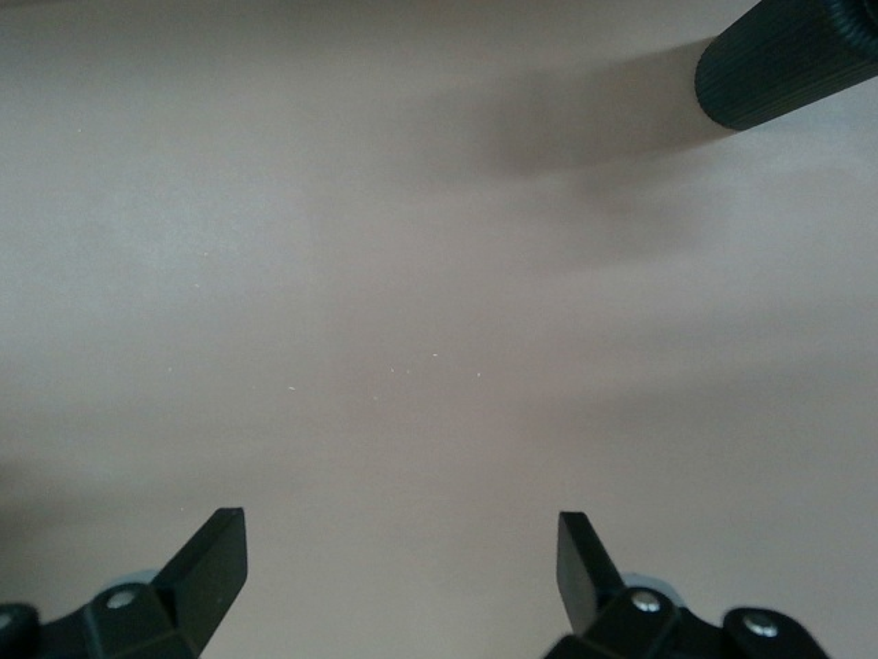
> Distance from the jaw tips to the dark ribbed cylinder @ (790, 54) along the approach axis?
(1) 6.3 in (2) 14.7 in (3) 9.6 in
(3) 9.6 in
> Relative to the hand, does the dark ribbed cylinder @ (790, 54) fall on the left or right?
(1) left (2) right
(2) right
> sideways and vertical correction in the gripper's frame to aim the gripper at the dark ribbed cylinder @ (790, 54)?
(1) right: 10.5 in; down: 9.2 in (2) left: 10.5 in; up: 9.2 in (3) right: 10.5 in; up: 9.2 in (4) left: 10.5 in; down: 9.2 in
(3) right: 10.5 in; up: 9.2 in
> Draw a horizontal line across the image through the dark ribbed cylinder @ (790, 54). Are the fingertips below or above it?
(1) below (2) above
(1) below
